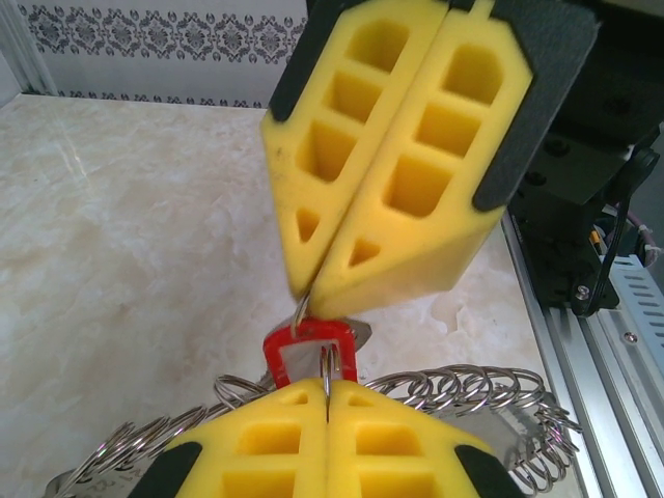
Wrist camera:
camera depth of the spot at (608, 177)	4.5 inches
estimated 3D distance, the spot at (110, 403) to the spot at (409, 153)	12.3 inches
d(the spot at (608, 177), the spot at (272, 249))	13.0 inches
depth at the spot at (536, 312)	14.4 inches
